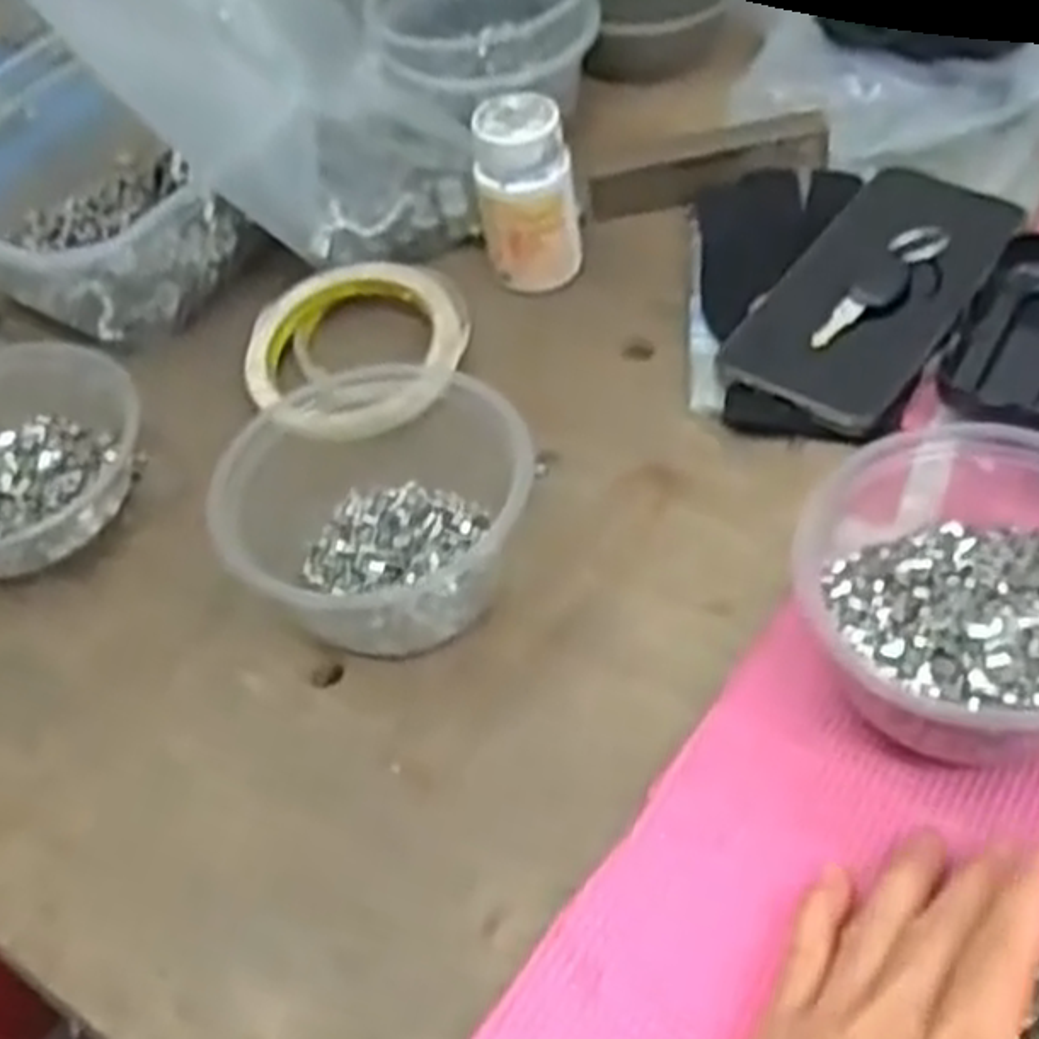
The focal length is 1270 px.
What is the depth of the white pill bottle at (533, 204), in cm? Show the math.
Opposite edges: (512, 93), (539, 293)
Physical span across the view ~ 9.4 cm
Span in the image = sqrt((539 - 512)**2 + (293 - 93)**2) = 202 px
Distance from the camera = focal length * physical span / span in the image = 1270 * 9.4 / 202 = 59.1 cm
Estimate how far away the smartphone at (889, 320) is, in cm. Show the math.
Opposite edges: (951, 183), (788, 401)
Physical span across the view ~ 12.1 cm
Span in the image = sqrt((951 - 788)**2 + (401 - 183)**2) = 272 px
Distance from the camera = focal length * physical span / span in the image = 1270 * 12.1 / 272 = 56.5 cm
